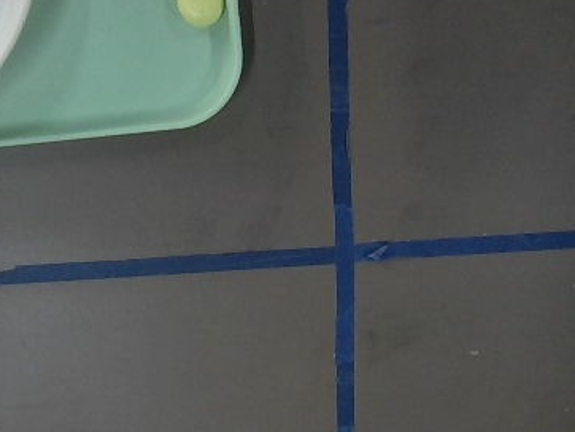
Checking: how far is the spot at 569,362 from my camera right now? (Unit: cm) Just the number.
42.6
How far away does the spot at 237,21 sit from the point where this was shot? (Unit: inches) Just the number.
14.0
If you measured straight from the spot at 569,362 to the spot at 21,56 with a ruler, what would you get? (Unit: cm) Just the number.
34.0
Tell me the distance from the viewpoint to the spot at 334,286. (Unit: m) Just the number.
0.401
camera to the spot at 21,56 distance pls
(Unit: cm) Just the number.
35.9
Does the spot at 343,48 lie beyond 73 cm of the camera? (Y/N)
N.
